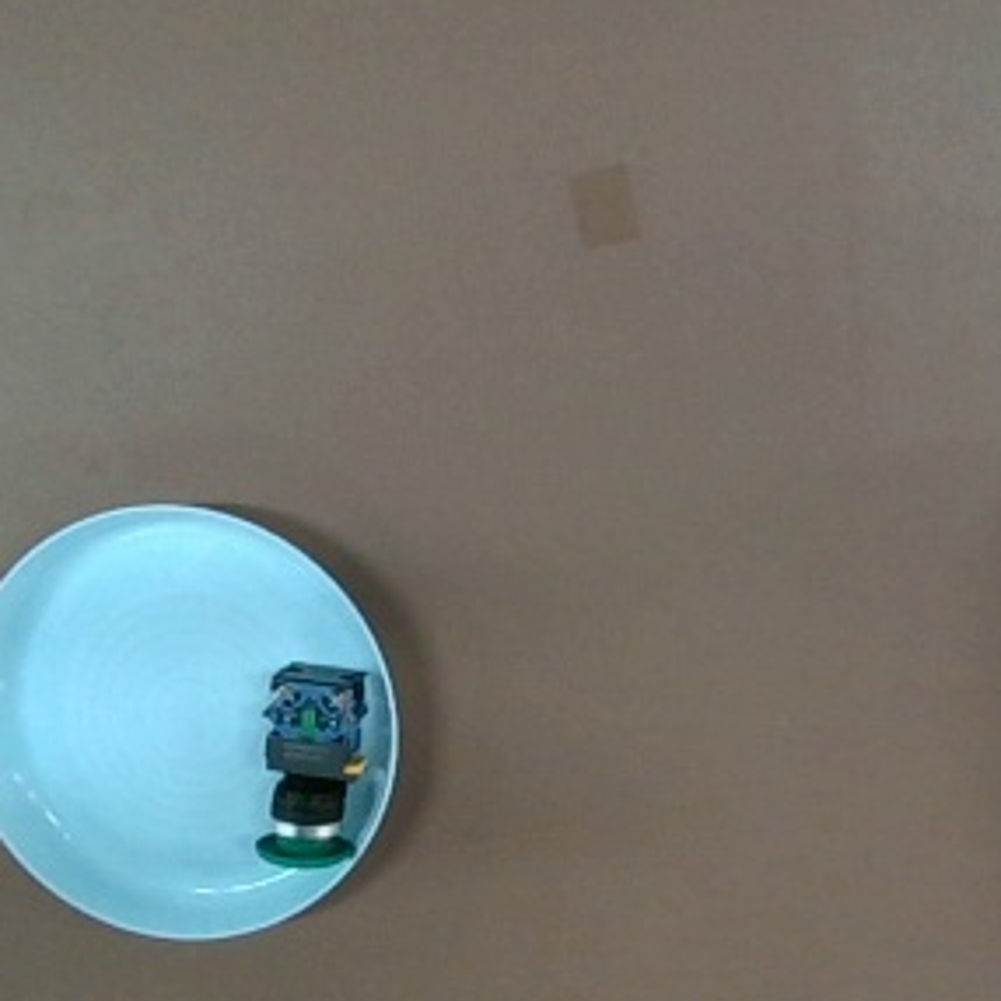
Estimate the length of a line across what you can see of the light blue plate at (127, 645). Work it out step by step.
True span ~ 18.3 cm
Edges: (178, 505), (178, 936)
Span in the image = 936 - 505 = 431 px
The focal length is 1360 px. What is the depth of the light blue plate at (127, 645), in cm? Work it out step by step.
Depth = focal length * true span / span in the image = 1360 * 18.3 / 431 = 57.7 cm
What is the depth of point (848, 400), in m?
0.540
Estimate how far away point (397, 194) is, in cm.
53.9
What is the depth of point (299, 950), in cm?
58.7
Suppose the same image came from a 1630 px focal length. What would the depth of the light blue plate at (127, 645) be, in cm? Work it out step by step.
Depth = focal length * true span / span in the image = 1630 * 18.3 / 431 = 69.2 cm
